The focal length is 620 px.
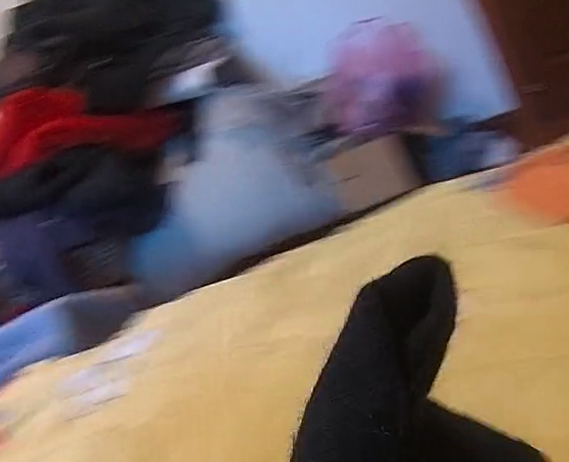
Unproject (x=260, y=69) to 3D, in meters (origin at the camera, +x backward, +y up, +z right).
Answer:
(-2.044, 0.544, -0.085)

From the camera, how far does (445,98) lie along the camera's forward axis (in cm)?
198.4

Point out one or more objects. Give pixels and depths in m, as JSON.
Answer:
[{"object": "dark sleeve", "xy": [381, 381], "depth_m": 0.106}]

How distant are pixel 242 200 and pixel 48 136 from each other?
53.4 centimetres

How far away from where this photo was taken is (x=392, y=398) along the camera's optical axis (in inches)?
4.12

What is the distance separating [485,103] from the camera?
6.522ft

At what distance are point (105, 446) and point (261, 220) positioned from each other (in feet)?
4.155

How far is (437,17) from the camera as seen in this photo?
189.8cm

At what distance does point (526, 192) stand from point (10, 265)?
4.714 ft

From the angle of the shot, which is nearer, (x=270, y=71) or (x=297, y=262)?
(x=297, y=262)

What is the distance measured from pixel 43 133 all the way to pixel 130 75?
0.980 ft

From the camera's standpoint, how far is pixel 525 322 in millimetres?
280

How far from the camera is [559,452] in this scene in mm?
207

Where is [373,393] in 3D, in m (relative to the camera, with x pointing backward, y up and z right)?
(-0.105, -0.028, 0.015)

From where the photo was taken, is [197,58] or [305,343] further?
[197,58]

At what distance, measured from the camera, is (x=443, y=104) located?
196.2 centimetres

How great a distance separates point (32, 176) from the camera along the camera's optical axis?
147.2cm

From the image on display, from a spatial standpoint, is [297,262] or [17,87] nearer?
[297,262]
